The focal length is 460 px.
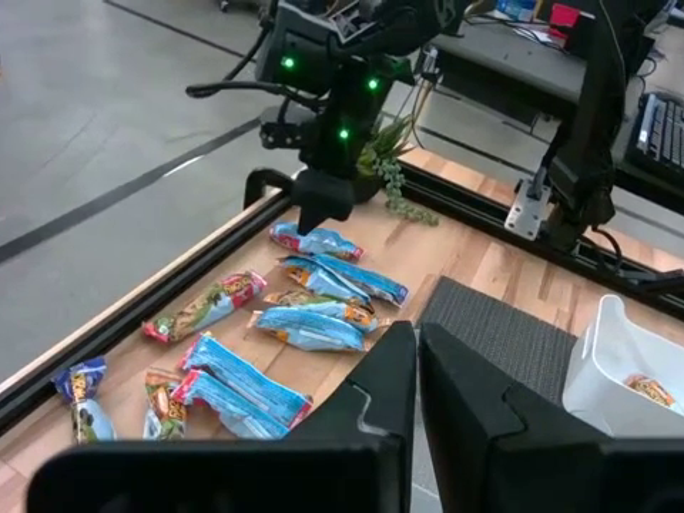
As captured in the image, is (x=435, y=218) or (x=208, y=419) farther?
(x=435, y=218)

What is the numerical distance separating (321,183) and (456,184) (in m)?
0.355

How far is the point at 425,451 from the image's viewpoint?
16.34 inches

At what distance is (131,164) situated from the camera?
213.1 centimetres

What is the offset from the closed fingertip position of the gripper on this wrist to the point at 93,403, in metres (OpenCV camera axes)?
(-0.214, 0.097, 0.269)

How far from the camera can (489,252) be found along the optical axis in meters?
0.661

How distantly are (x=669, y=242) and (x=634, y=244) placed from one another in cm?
190.6

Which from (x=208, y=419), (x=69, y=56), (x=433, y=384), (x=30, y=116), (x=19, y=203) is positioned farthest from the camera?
(x=69, y=56)

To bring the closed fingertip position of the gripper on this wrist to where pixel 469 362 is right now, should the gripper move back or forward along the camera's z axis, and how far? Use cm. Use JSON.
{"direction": "back", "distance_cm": 2.8}

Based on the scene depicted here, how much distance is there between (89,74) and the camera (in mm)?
2695

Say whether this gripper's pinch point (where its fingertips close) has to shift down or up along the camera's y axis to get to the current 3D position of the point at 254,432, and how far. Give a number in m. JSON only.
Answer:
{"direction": "down", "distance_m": 0.125}

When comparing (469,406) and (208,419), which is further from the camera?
(208,419)

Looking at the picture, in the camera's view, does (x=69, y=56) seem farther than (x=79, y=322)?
Yes

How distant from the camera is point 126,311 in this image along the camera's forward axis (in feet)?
1.531

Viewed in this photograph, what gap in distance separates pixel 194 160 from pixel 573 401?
82.42 inches

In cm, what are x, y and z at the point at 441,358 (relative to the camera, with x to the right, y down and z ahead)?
(1.8, 1.8, 8.2)

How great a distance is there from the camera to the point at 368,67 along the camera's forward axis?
0.442 metres

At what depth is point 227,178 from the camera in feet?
7.097

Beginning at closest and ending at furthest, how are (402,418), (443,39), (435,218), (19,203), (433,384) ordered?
(402,418) → (433,384) → (435,218) → (443,39) → (19,203)

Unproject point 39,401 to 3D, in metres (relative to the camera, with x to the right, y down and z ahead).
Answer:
(-0.248, 0.119, 0.394)

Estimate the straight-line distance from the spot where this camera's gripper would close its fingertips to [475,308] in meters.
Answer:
0.488

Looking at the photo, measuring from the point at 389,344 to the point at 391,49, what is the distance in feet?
1.299

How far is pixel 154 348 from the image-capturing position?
45.0 centimetres

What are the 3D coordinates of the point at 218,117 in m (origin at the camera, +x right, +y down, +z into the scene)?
(-0.667, -0.758, 2.575)

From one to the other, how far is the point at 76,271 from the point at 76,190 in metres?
0.482

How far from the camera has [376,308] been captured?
0.543 meters

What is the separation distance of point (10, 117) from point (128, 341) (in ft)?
7.749
